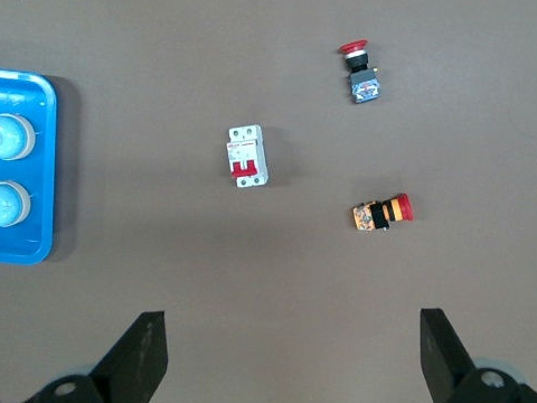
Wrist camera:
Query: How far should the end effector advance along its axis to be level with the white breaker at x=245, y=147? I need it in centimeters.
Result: 37.9 cm
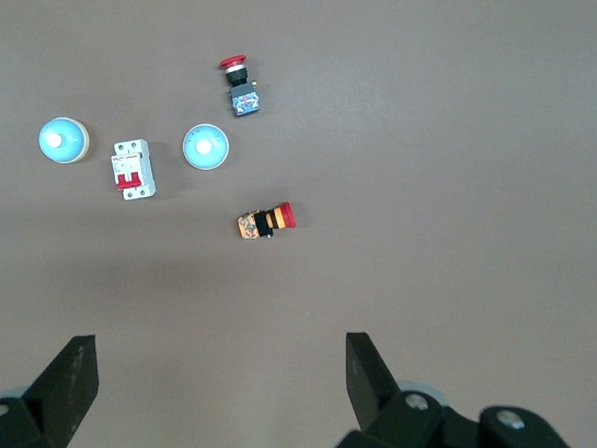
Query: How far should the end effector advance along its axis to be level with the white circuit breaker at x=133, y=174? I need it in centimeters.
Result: 38.5 cm
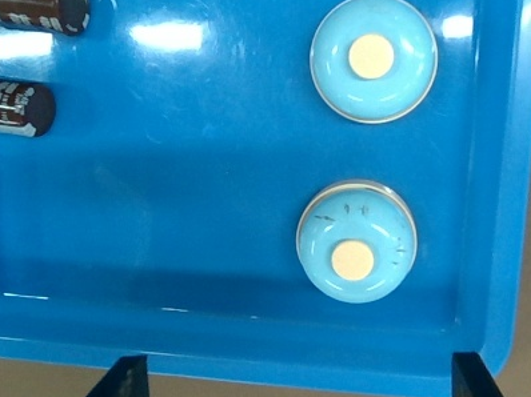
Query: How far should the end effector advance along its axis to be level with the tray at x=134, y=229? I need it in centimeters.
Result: 14.2 cm
